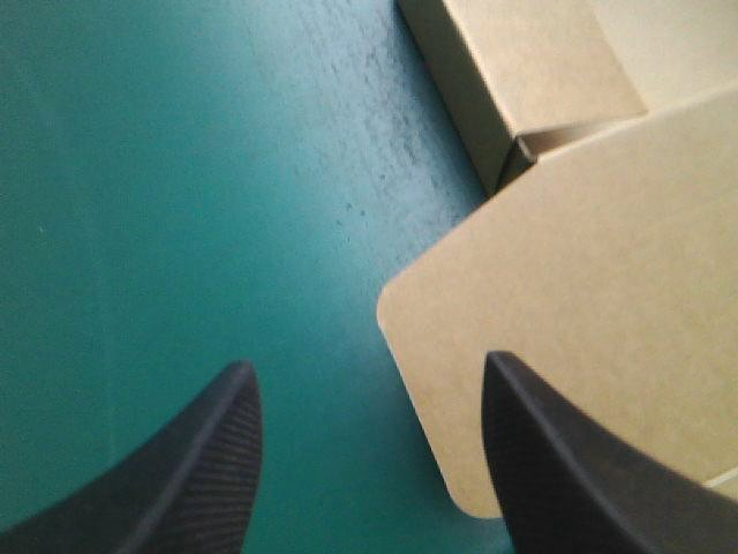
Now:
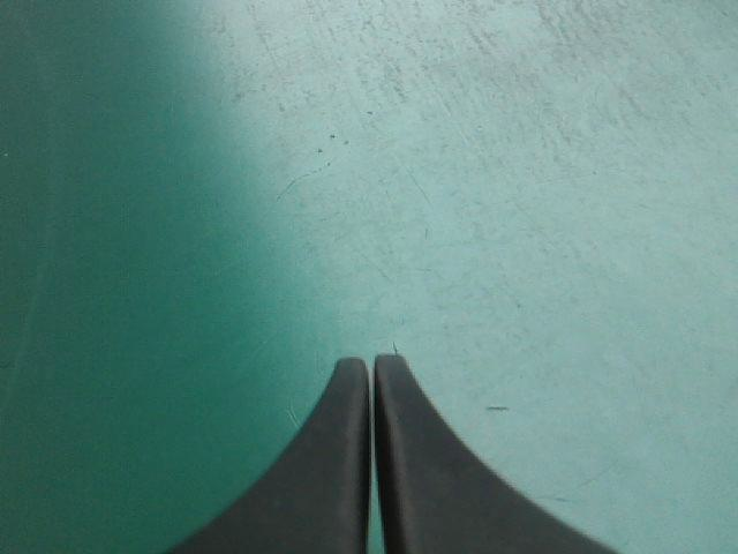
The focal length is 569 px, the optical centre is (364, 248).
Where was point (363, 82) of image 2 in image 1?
[372, 135]
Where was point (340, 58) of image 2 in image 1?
[346, 102]
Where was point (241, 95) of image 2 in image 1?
[254, 153]
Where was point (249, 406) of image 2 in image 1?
[307, 487]
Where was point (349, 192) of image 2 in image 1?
[369, 272]
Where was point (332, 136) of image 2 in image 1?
[347, 206]
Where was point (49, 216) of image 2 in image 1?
[102, 302]
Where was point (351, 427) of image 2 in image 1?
on the gripper
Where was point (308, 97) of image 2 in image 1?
[319, 156]
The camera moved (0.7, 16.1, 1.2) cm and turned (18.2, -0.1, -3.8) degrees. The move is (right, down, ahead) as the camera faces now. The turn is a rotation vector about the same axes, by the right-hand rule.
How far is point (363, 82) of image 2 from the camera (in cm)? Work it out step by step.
Match in image 1: (372, 135)
Lens distortion: small
With the camera's turn undone = (372, 135) rotated by (-18.2, 0.1, 3.8) degrees = (374, 318)
Disparity in y = 318 − 82 = 236 px
Pixels from centre = 318 − 248 = 70 px
Depth = (focal length × move down − pixels from centre × move ahead) ÷ disparity = (569 × 16.1 − 70 × 1.2) ÷ 236 = (9160.9 − 84) ÷ 236 = 9076.9 ÷ 236 = 38.5 cm
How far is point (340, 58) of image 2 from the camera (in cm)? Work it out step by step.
Match in image 1: (346, 102)
Lens distortion: small
With the camera's turn undone = (346, 102) rotated by (-18.2, 0.1, 3.8) degrees = (351, 285)
Disparity in y = 285 − 58 = 227 px
Pixels from centre = 285 − 248 = 37 px
Depth = (focal length × move down − pixels from centre × move ahead) ÷ disparity = (569 × 16.1 − 37 × 1.2) ÷ 227 = (9160.9 − 44.4) ÷ 227 = 9116.5 ÷ 227 = 40.2 cm
